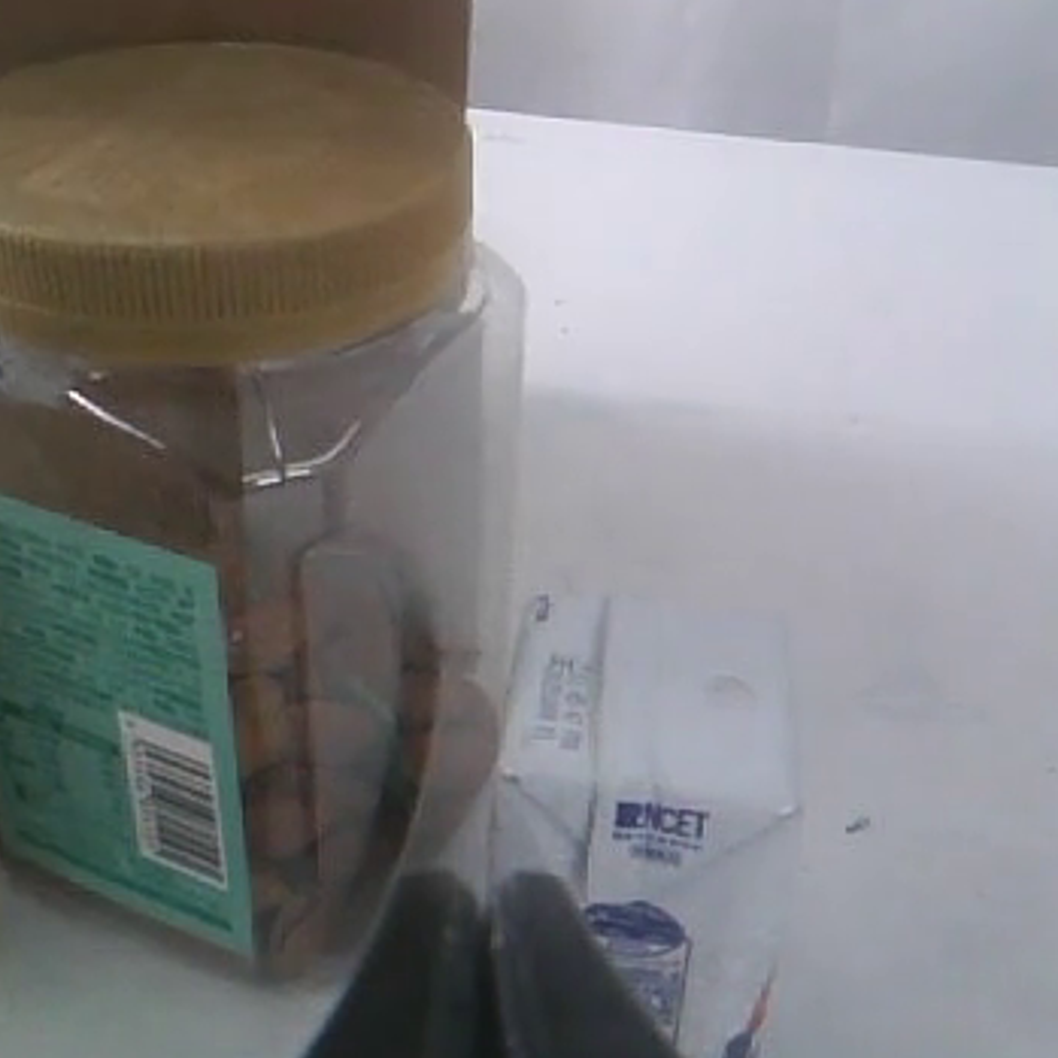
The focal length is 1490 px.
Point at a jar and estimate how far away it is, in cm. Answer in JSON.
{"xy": [198, 371], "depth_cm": 24.0}
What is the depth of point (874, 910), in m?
0.33
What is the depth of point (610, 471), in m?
0.47
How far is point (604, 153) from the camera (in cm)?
69.3
